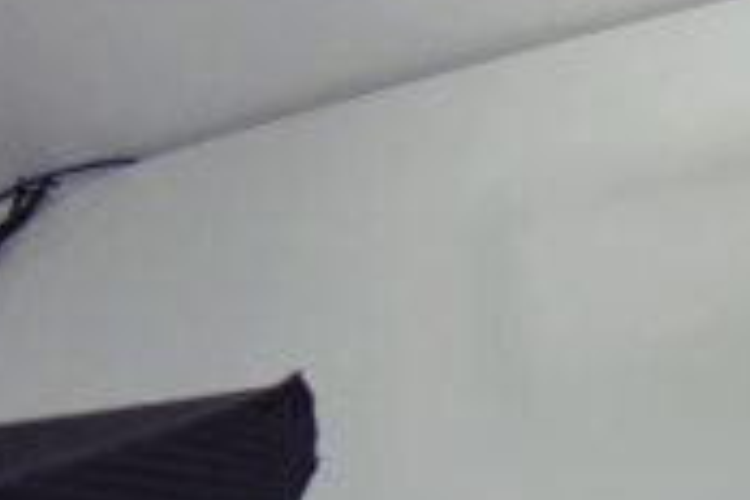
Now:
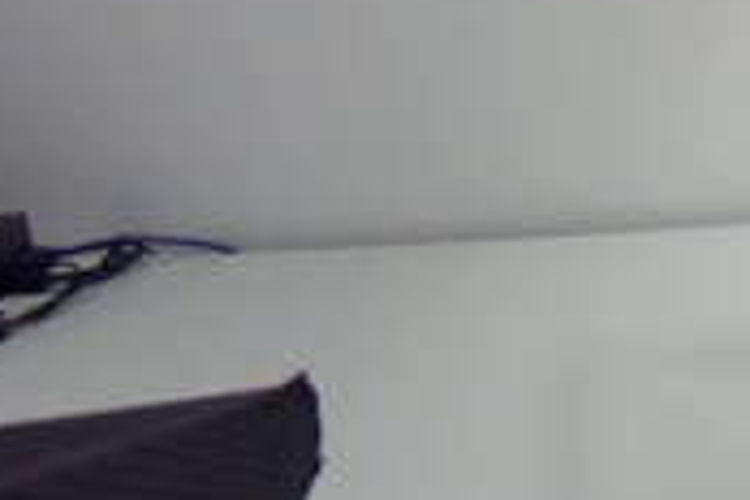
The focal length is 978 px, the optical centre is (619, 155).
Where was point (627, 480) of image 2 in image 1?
[562, 347]
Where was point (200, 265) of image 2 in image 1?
[106, 184]
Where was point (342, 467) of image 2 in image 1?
hidden
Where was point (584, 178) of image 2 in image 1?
[460, 8]
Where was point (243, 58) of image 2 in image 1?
out of view
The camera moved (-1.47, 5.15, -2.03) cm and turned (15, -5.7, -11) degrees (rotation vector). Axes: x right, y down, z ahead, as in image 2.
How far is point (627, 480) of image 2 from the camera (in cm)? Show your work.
Same point in image 1: (562, 347)
Lens distortion: too large to triangulate
Depth ≈ 44.5 cm
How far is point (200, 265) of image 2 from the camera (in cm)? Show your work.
Same point in image 1: (106, 184)
Lens distortion: too large to triangulate
Depth ≈ 77.2 cm
